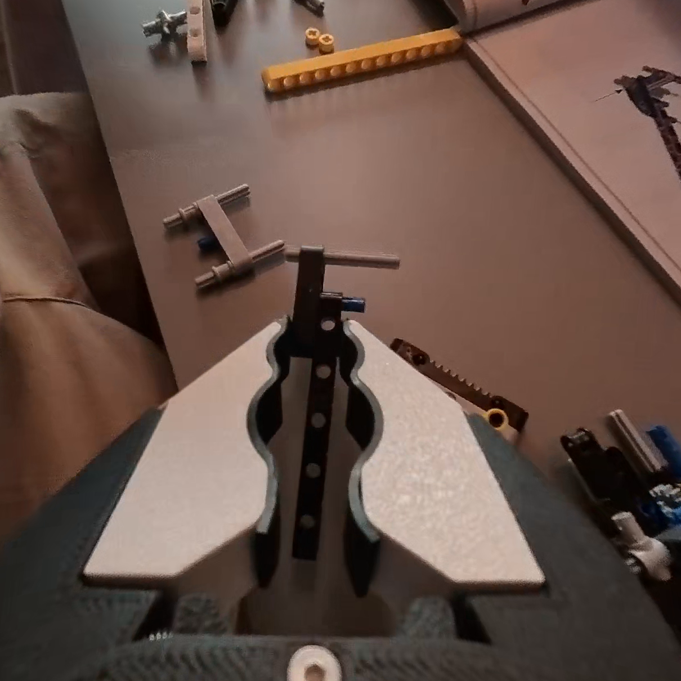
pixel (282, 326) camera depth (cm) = 12.6
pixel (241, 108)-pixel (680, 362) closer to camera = pixel (680, 362)
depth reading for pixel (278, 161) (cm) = 21.0
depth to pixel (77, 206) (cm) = 25.2
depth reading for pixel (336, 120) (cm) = 22.2
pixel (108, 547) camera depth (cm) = 6.4
